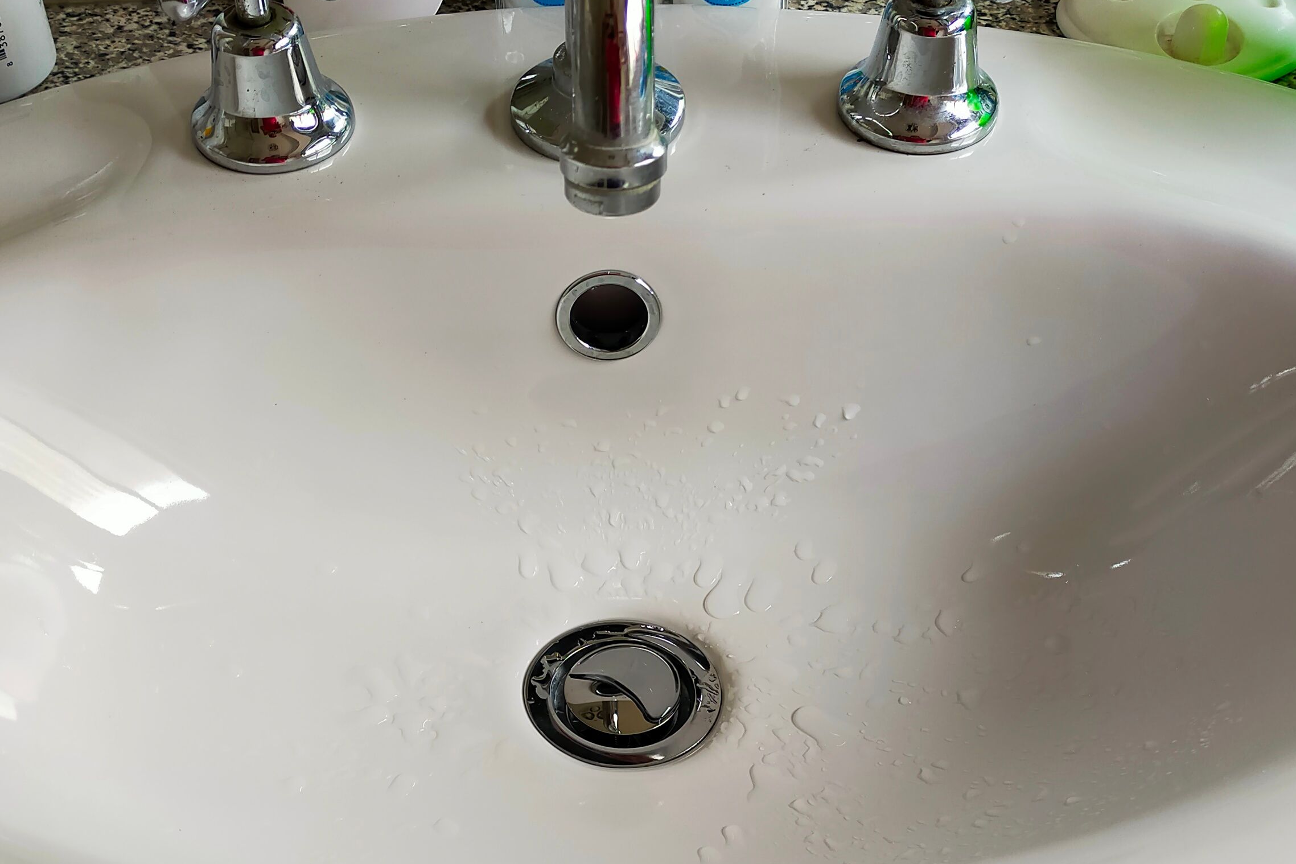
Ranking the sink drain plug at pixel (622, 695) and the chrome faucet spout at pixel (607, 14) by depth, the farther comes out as the sink drain plug.
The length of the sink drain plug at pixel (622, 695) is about 0.066 metres.
